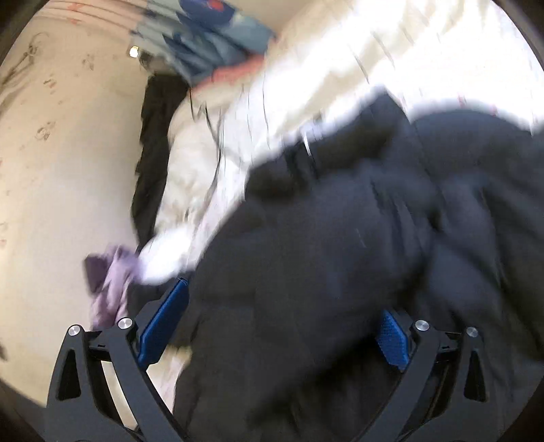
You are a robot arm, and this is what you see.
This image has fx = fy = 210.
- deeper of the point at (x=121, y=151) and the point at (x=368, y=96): the point at (x=121, y=151)
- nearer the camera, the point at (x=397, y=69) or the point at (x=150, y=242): the point at (x=397, y=69)
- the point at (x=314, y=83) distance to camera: 30.7 cm
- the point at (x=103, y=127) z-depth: 68.4 cm
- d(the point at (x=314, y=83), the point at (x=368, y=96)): 11.4 cm
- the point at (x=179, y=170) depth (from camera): 54.3 cm
